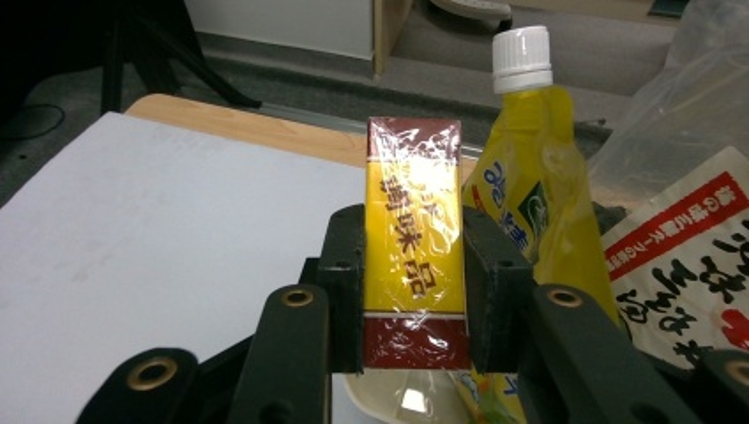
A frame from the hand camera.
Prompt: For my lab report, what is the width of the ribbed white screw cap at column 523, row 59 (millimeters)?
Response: 19 millimeters

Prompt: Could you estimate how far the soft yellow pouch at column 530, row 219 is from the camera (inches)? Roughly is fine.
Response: 6 inches

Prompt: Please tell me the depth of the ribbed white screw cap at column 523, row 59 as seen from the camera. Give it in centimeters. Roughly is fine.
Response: 13 centimeters

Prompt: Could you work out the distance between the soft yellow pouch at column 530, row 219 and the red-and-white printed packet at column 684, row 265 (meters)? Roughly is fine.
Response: 0.07 meters

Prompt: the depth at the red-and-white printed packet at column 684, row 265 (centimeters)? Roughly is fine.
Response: 15 centimeters

